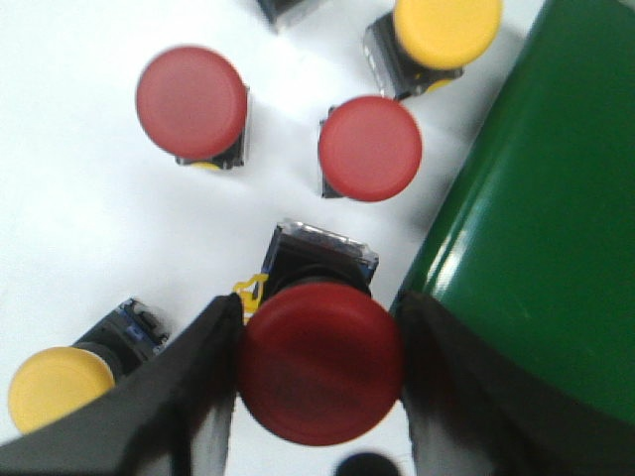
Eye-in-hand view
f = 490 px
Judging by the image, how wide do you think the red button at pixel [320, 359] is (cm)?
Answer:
roughly 3.8 centimetres
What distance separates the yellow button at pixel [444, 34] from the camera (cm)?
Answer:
It's about 17.4 centimetres away.
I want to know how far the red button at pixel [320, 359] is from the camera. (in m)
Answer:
The depth is 0.112 metres.
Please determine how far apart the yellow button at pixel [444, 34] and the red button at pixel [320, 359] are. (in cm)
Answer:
roughly 12.4 centimetres
